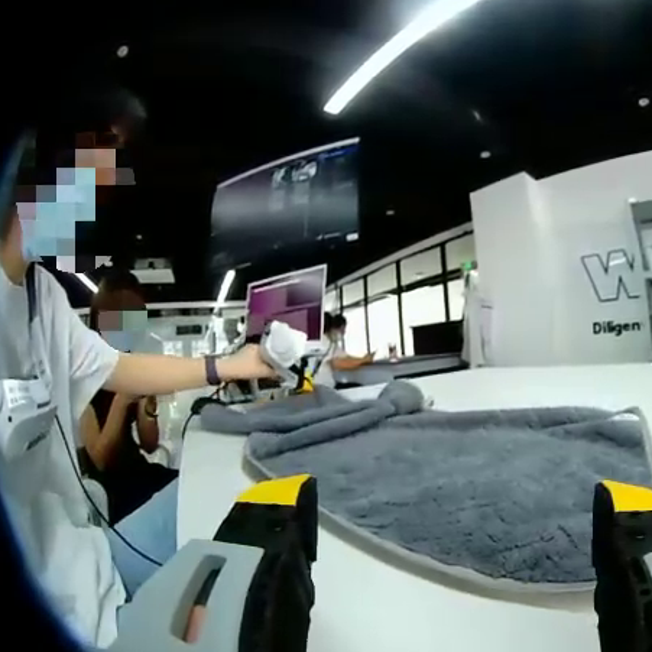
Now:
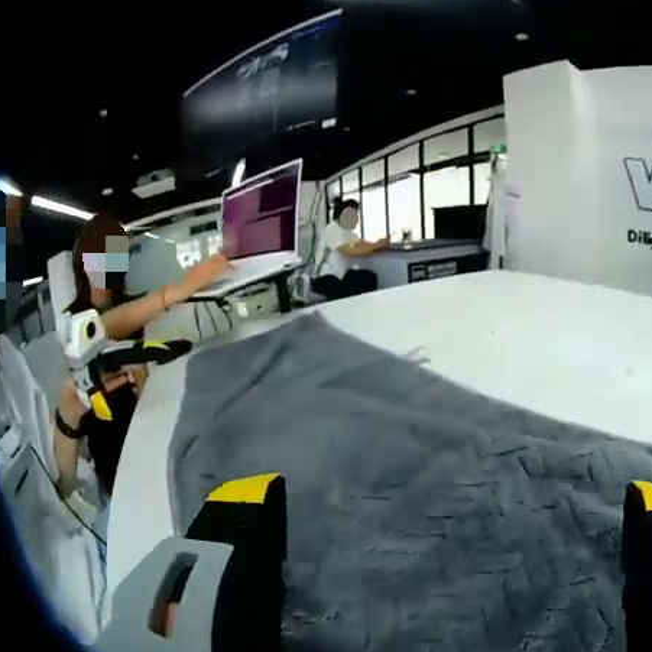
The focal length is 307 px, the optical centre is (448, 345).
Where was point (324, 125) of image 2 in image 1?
[348, 238]
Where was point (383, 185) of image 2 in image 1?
[363, 305]
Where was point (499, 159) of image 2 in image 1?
[471, 275]
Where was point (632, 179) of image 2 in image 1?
[591, 275]
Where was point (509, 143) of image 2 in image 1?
[479, 258]
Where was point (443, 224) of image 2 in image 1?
[421, 342]
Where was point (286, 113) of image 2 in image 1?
[316, 223]
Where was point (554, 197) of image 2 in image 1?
[522, 304]
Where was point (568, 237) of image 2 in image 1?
[539, 339]
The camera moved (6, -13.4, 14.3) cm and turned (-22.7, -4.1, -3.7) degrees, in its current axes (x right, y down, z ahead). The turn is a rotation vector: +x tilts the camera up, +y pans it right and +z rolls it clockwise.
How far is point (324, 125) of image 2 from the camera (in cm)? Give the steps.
Match in image 1: (348, 238)
Lens distortion: too large to triangulate
Estimated depth ≈ 47.1 cm
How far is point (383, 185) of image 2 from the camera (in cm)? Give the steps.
Match in image 1: (363, 305)
Lens distortion: too large to triangulate
Estimated depth ≈ 481.7 cm
